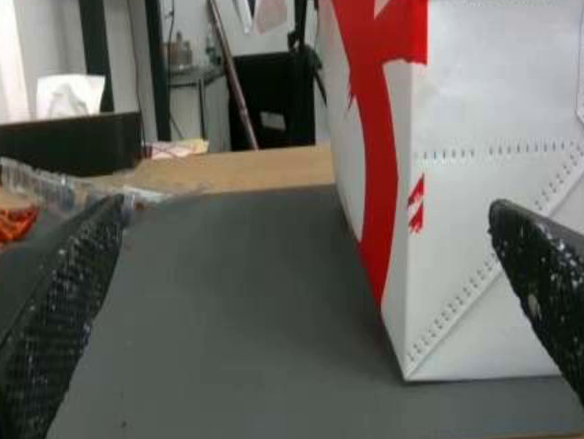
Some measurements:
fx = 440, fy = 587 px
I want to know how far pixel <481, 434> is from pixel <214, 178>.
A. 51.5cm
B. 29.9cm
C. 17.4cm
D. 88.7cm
A
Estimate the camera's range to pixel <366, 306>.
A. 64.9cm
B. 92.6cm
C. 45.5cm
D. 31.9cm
D
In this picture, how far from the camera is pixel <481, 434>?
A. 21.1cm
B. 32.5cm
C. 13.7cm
A
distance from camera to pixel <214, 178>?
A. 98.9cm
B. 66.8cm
B
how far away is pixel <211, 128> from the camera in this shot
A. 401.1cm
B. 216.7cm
B
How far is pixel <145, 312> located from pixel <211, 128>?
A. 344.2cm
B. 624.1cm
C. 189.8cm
C
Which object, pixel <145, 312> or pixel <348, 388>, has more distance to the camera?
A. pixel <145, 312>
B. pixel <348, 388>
A
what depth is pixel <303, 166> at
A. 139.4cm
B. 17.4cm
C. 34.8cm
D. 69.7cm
D
